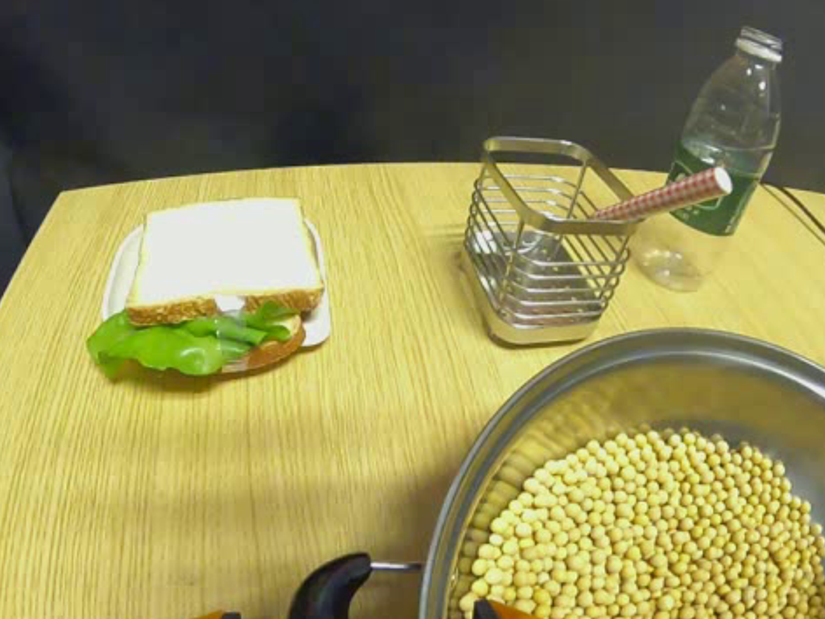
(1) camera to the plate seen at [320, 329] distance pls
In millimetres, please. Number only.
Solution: 282
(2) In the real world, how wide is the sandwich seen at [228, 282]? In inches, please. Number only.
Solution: 3.6
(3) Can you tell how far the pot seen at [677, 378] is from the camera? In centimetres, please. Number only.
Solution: 21.6
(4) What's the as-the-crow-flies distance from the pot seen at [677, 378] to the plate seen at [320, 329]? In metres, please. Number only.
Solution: 0.174
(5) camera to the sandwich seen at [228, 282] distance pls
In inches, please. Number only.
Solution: 9.8
